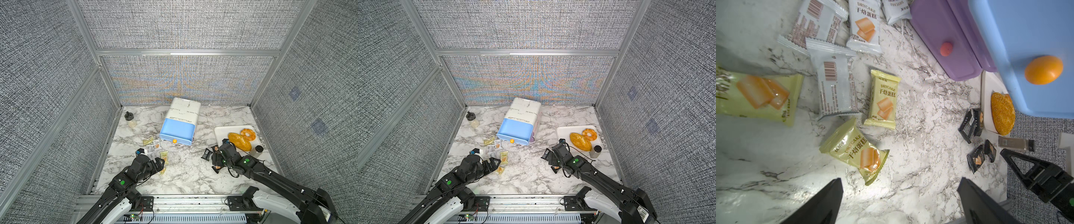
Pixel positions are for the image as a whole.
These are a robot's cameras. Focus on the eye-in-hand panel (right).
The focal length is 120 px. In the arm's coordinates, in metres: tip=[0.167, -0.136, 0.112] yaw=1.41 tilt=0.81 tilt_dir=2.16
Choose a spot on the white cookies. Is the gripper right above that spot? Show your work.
White cookies: pixel (835, 85)
Where the gripper would land: (859, 158)
Error right in the image ≈ -0.030 m
Error up in the image ≈ 0.084 m
Image right, in the arm's axes = (cos(yaw), sin(yaw)) = (cos(1.41), sin(1.41)) = (0.160, 0.987)
Image up, in the arm's axes = (-sin(yaw), cos(yaw)) = (-0.987, 0.160)
Move = error right × image right + error up × image up = -0.030 × (0.160, 0.987) + 0.084 × (-0.987, 0.160) = (-0.088, -0.016) m
Target = tip + move = (0.167, -0.136) + (-0.088, -0.016) = (0.079, -0.152) m
Distance to move = √((-0.088)² + (-0.016)²) = 0.089 m
Lined up (within 0.02 m)? 0.089 ≥ 0.02, so no
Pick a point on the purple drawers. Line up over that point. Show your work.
Purple drawers: pixel (944, 42)
Where the gripper would land: (859, 158)
Error right in the image ≈ 0.161 m
Error up in the image ≈ 0.191 m
Image right, in the arm's axes = (cos(yaw), sin(yaw)) = (cos(1.41), sin(1.41)) = (0.160, 0.987)
Image up, in the arm's axes = (-sin(yaw), cos(yaw)) = (-0.987, 0.160)
Move = error right × image right + error up × image up = 0.161 × (0.160, 0.987) + 0.191 × (-0.987, 0.160) = (-0.163, 0.189) m
Target = tip + move = (0.167, -0.136) + (-0.163, 0.189) = (0.004, 0.053) m
Distance to move = √((-0.163)² + 0.189²) = 0.250 m
Lined up before the move (within 0.02 m)? 0.250 ≥ 0.02, so no
